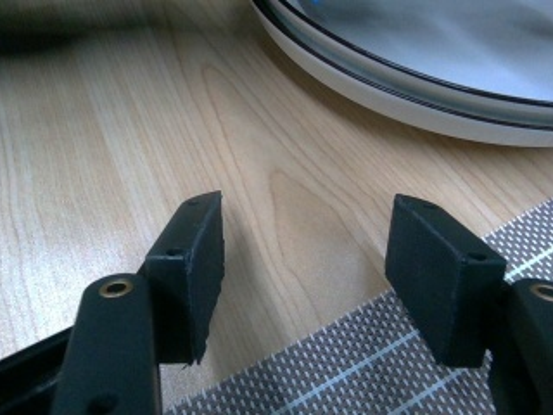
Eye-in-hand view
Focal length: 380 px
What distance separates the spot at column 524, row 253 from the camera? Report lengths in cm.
11.3 centimetres
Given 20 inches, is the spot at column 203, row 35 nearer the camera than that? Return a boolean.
true
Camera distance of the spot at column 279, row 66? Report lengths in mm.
152 millimetres
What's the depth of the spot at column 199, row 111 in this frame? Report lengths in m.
0.139 metres
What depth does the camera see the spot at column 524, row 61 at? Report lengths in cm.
14.2 centimetres
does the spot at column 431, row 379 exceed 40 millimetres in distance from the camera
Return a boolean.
true
